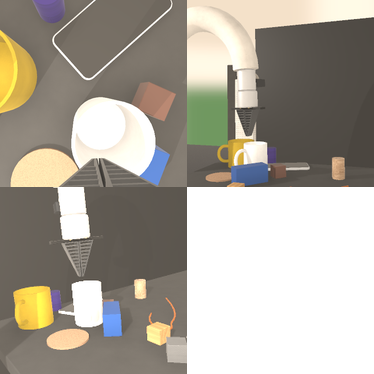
what in-plane offset gets the end effector aligned with the cube at (x=153, y=100) in the wrist cam view
Answer in millimeters. -> right: 70, then up: 44
Along the direction of approach, how far does the cube at (x=153, y=100) lie ahead of the tips in millimeters? Digits only. -> 87
